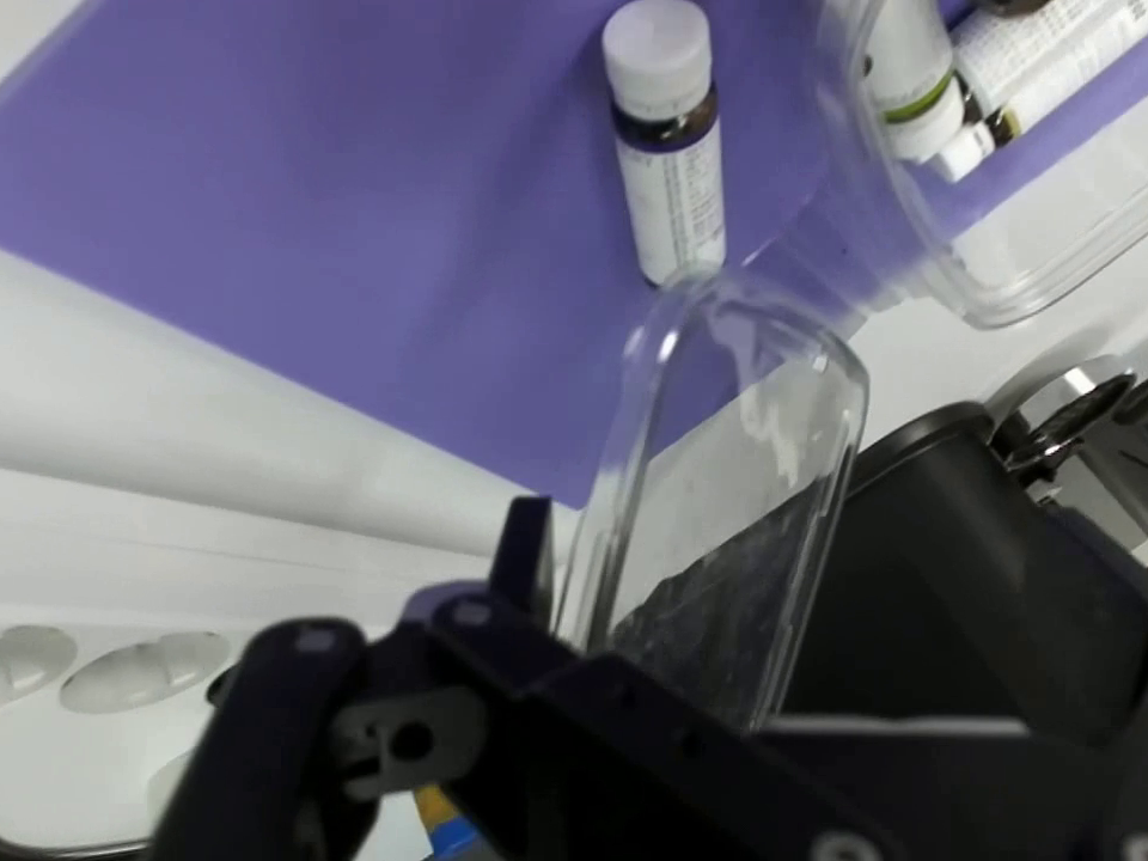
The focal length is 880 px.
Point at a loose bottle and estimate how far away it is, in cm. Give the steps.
Pixel: (672, 178)
Edges: (616, 147), (719, 133)
Size in the image = √((719 − 616)² + (147 − 133)²) = 104 px
True size ≈ 2.3 cm
Distance = focal length × true size / size in the image = 880 × 2.3 / 104 = 19.5 cm
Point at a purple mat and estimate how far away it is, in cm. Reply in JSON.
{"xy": [364, 239], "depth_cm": 20.3}
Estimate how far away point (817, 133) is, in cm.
24.7
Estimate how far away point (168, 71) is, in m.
0.153
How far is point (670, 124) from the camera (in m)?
0.190
